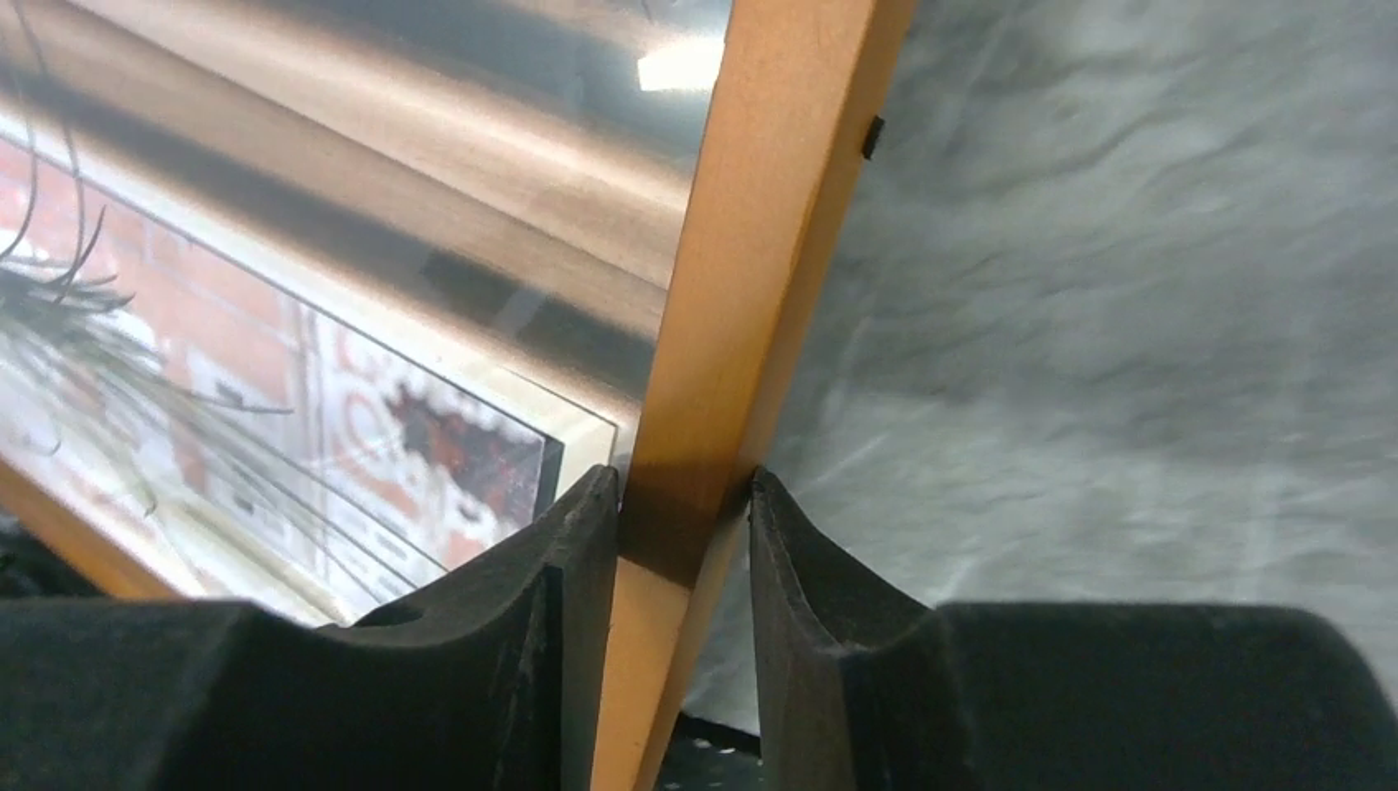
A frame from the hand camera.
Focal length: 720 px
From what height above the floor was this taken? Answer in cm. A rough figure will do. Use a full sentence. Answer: The camera is 16 cm above the floor.
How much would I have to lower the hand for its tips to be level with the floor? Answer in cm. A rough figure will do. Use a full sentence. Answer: The fingertips are 5 cm off the floor.
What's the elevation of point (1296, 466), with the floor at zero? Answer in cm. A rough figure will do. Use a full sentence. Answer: Relative to the floor, the height of point (1296, 466) is 0 cm.
